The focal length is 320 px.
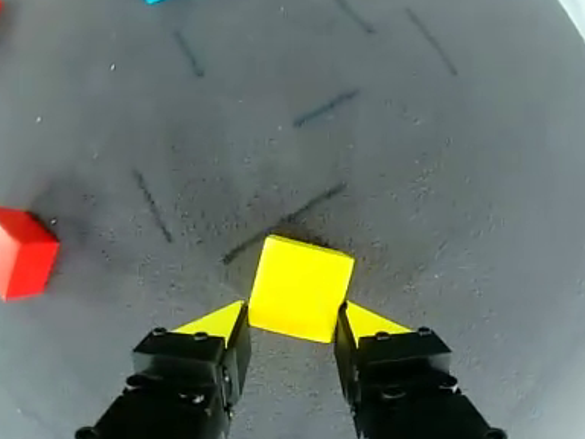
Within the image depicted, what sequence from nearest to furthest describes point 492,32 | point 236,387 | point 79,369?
point 236,387, point 79,369, point 492,32

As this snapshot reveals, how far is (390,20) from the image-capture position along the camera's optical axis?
139 mm

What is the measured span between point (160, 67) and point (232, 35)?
0.037 metres

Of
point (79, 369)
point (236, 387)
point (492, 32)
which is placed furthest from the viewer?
point (492, 32)

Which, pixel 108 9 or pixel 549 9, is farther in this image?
pixel 549 9

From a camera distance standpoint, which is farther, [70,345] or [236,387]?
[70,345]

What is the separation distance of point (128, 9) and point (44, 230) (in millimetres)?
121

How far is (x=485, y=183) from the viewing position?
140 mm

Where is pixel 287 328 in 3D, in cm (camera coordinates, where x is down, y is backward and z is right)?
(3.5, -10.0, -0.2)

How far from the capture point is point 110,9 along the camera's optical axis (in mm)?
128

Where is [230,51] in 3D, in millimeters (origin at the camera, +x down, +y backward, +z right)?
(-77, -132, -29)

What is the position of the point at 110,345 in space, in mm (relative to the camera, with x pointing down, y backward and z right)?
(60, -123, -83)

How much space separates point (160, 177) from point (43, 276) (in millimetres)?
78

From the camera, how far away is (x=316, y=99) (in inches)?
5.28

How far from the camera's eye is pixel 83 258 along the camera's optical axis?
4.87 inches

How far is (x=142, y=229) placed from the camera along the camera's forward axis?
127 mm

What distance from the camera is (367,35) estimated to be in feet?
0.452

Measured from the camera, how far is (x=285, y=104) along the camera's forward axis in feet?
0.436

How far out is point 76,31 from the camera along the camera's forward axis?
0.414 feet

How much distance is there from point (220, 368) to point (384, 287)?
0.272 ft

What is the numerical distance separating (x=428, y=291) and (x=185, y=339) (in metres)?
0.105

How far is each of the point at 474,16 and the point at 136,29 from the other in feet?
0.639

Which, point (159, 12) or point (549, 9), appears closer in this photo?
point (159, 12)
